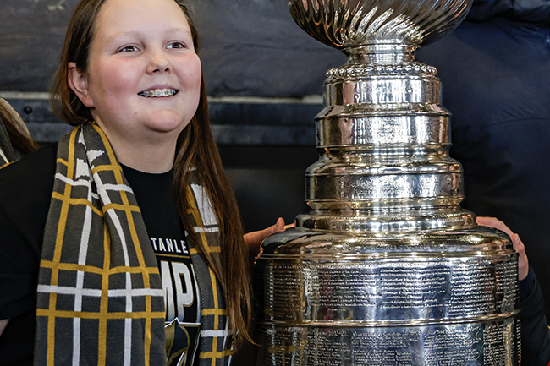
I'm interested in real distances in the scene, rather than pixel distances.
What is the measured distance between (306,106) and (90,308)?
1.56 meters

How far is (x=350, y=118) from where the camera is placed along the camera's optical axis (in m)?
1.57

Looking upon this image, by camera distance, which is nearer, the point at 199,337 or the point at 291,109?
the point at 199,337

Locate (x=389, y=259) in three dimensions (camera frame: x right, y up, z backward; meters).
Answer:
(0.16, -0.11, -1.42)

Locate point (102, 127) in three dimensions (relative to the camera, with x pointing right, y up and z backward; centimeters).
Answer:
(-26, 8, -160)

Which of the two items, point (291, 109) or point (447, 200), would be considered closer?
point (447, 200)

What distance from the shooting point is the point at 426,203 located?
154 centimetres

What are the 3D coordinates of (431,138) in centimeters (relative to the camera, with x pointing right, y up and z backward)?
(23, 7, -157)

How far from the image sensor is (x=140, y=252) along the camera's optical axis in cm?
149

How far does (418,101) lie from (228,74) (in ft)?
4.38

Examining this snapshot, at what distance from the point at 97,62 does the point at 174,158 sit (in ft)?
0.66

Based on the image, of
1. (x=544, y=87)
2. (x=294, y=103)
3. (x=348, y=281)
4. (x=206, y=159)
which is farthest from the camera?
(x=294, y=103)

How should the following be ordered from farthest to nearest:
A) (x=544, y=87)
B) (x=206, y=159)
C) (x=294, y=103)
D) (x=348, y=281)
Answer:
1. (x=294, y=103)
2. (x=544, y=87)
3. (x=206, y=159)
4. (x=348, y=281)

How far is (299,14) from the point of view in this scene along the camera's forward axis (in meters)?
1.65

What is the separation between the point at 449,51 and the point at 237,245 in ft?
2.75

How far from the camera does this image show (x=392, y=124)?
1554 millimetres

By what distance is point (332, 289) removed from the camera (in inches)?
56.8

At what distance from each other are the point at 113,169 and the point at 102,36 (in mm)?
197

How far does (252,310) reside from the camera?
163 centimetres

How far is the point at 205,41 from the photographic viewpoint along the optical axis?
2841 millimetres

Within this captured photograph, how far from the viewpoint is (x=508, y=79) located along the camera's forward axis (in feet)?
7.15

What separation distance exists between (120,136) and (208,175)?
0.16m

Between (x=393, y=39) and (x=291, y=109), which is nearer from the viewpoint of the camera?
(x=393, y=39)
